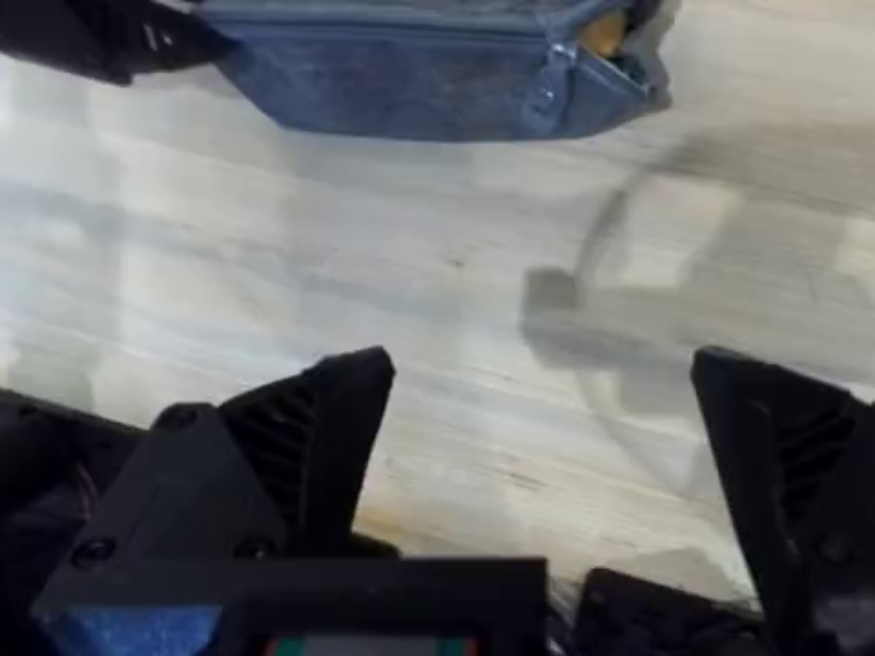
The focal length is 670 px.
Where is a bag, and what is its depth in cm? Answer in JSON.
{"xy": [405, 70], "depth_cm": 30.8}
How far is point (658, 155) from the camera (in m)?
0.364
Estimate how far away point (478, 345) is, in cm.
40.7
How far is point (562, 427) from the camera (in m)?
0.408
